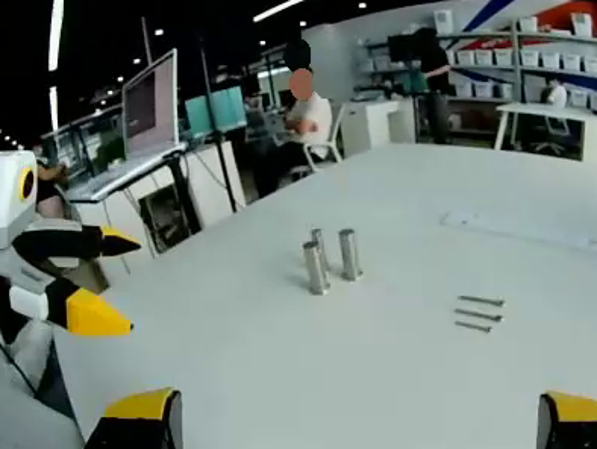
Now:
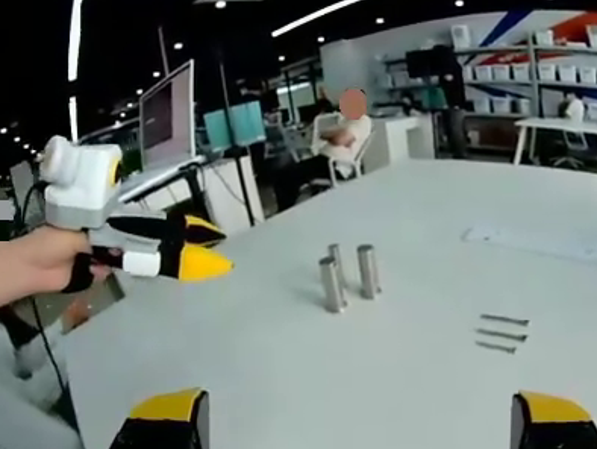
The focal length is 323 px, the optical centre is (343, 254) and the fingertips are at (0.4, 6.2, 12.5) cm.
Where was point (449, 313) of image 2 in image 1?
[429, 295]
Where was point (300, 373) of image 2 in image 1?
[286, 353]
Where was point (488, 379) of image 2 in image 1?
[468, 362]
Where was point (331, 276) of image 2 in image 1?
[314, 260]
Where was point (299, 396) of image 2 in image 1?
[285, 375]
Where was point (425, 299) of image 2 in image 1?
[405, 281]
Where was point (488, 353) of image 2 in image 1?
[465, 333]
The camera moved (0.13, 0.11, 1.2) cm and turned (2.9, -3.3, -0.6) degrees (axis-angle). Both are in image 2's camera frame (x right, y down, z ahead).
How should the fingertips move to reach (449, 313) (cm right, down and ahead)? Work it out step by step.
Same point in image 1: (429, 295)
Lens distortion: small
Corrected for the turn = (429, 295) rotated by (-2.9, 3.3, 0.6) degrees = (449, 314)
Parallax in y = 314 − 313 = 1 px, too small to triangulate
Estimated depth ≈ 33.8 cm
Right of the camera ≈ 11.6 cm
Down from the camera ≈ 6.4 cm
From the fingertips = (right, down, depth) − fingertips = (11.6, 6.4, 33.8) − (0.4, 6.2, 12.5) = (11.2, 0.2, 21.3) cm
Would closing now pinch that exact spot? no
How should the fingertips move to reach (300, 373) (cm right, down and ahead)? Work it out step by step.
Same point in image 1: (286, 353)
Lens distortion: small
Corrected for the turn = (286, 353) rotated by (-2.9, 3.3, 0.6) degrees = (303, 370)
Parallax in x = 303 − 300 = 3 px, too small to triangulate
Estimated depth ≈ 29.0 cm
Right of the camera ≈ -4.0 cm
Down from the camera ≈ 11.3 cm
From the fingertips = (right, down, depth) − fingertips = (-4.0, 11.3, 29.0) − (0.4, 6.2, 12.5) = (-4.4, 5.1, 16.5) cm
Would closing now pinch that exact spot? no
